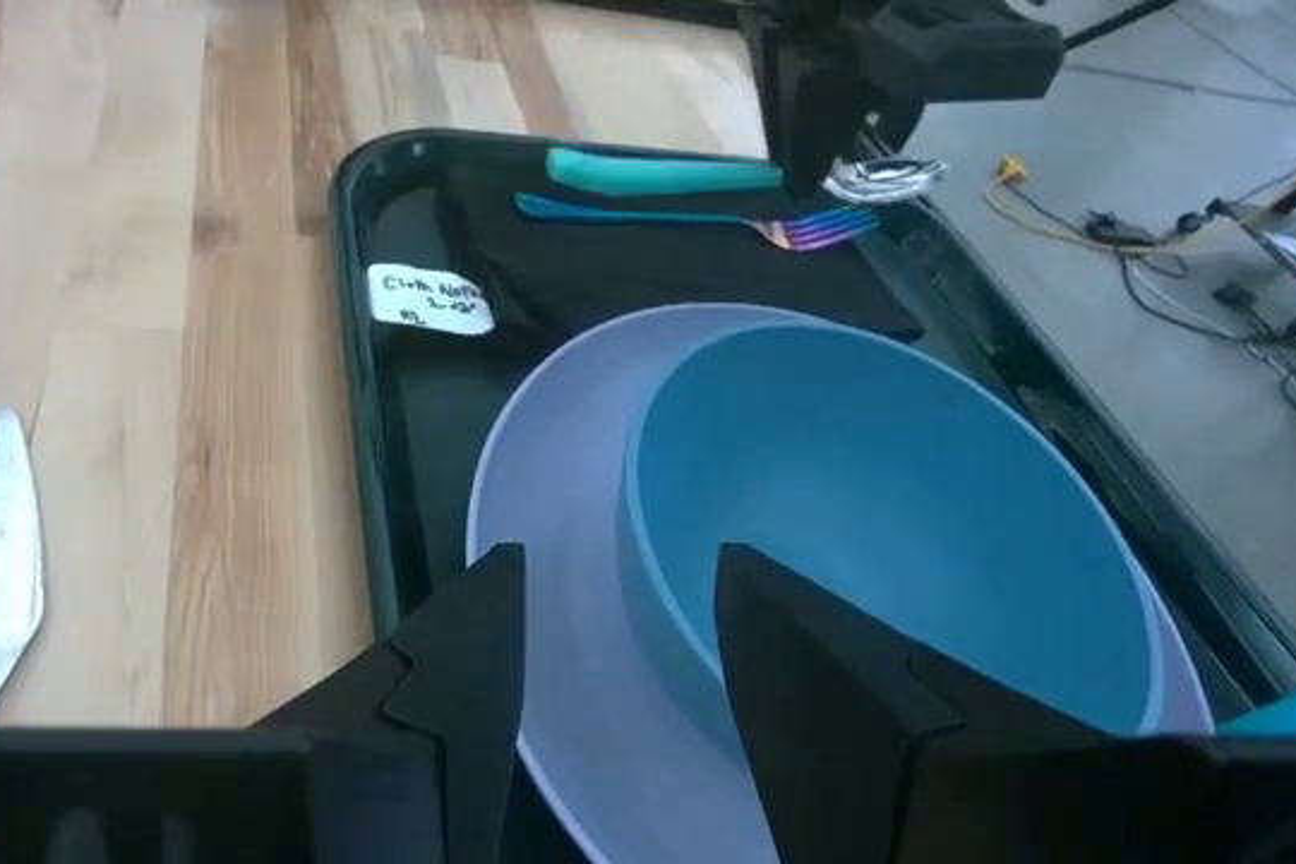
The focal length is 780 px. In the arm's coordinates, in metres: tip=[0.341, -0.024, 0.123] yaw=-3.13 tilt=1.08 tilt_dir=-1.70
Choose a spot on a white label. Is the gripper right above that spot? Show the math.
White label: at (430, 298)
Spot straight below the gripper: (455, 819)
Offset right in the image ≈ -0.027 m
Offset up in the image ≈ 0.190 m
Image right, in the arm's axes = (cos(yaw), sin(yaw)) = (cos(-3.13), sin(-3.13)) = (-1.000, -0.012)
Image up, in the arm's axes = (-sin(yaw), cos(yaw)) = (0.012, -1.000)
Move = offset right × image right + offset up × image up = -0.027 × (-1.000, -0.012) + 0.190 × (0.012, -1.000) = (0.029, -0.190) m
New position = tip + move = (0.341, -0.024) + (0.029, -0.190) = (0.370, -0.214) m
Length of the move = √(0.029² + (-0.190)²) = 0.192 m
Lined up (within 0.02 m)? 0.192 ≥ 0.02, so no
